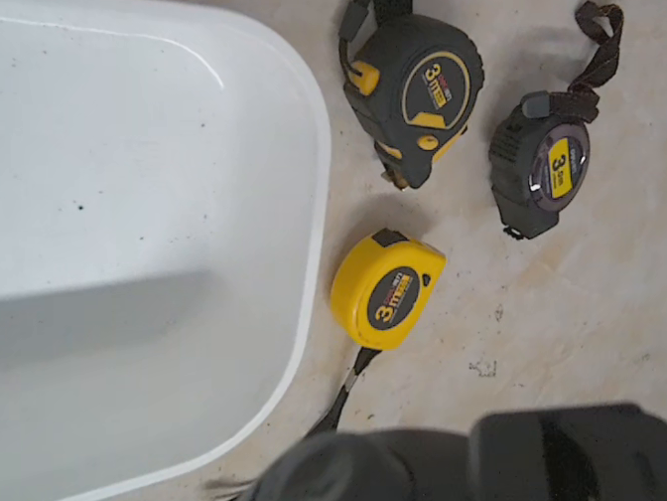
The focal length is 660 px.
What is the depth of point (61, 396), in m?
0.267
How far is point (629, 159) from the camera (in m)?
0.472
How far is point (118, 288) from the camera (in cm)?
28.3
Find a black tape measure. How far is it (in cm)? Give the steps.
Location: (413, 76)
Opposite edges: (345, 89), (460, 30)
Span in pixels = √((460 − 345)² + (89 − 30)²) = 129 px
Physical span ≈ 5.9 cm
Depth = focal length × physical span / span in pixels = 660 × 5.9 / 129 = 30.2 cm
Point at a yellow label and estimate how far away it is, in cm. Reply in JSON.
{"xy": [559, 150], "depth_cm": 36.9}
